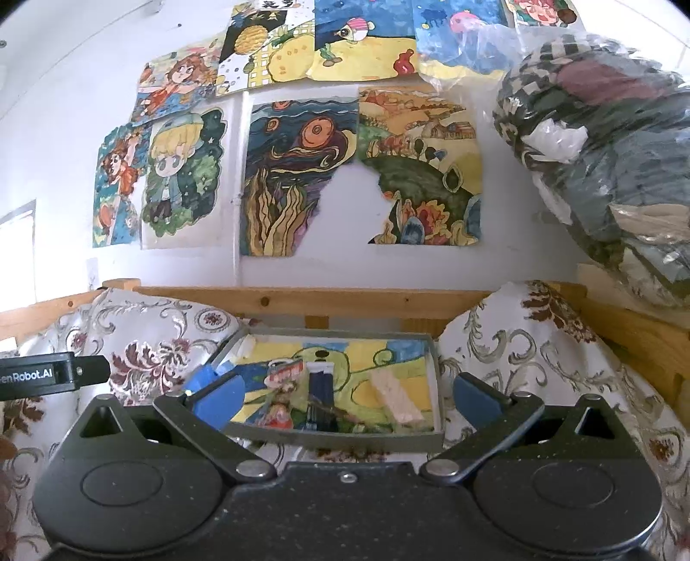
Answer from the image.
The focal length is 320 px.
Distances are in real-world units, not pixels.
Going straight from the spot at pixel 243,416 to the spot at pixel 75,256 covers 904 mm.
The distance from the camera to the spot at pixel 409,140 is 627 mm.
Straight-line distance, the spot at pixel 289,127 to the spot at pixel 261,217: 220 mm.
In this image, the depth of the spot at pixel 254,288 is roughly 654 mm.
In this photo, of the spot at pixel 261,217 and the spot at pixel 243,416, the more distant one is the spot at pixel 261,217.
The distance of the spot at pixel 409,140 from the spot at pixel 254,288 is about 457 mm.
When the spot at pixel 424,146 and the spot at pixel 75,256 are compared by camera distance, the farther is the spot at pixel 75,256.
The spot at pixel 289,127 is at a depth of 654 mm.
